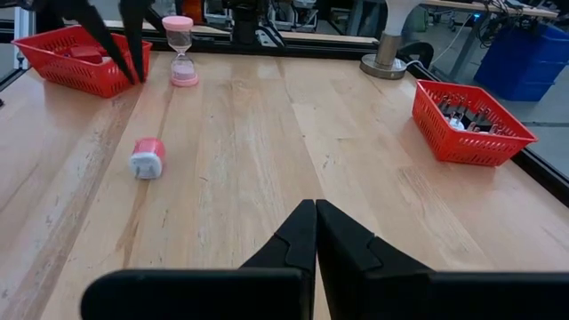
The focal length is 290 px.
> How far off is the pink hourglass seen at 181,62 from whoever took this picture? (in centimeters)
Approx. 46.9 cm.
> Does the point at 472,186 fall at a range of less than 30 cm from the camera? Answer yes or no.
No.
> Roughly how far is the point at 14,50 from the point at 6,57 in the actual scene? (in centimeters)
Approx. 4.0 cm.
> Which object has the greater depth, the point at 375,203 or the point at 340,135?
The point at 340,135.
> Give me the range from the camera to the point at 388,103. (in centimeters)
Approx. 51.3 cm.
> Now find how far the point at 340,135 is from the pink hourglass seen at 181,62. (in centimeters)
Approx. 28.3 cm.
